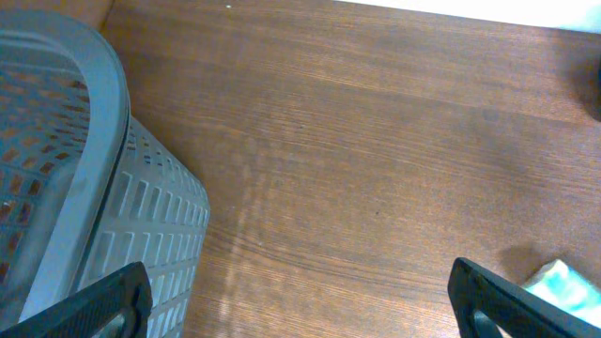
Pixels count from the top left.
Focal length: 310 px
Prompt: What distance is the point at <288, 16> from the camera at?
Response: About 49.7 centimetres

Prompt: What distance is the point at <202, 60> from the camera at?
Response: About 49.0 centimetres

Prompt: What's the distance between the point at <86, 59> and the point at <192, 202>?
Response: About 19.1 centimetres

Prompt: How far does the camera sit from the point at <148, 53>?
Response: About 50.3 centimetres

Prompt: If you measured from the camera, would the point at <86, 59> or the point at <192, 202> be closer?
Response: The point at <86, 59>

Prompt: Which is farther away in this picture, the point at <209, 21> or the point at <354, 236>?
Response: The point at <209, 21>

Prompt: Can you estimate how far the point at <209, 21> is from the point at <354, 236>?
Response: About 41.9 centimetres

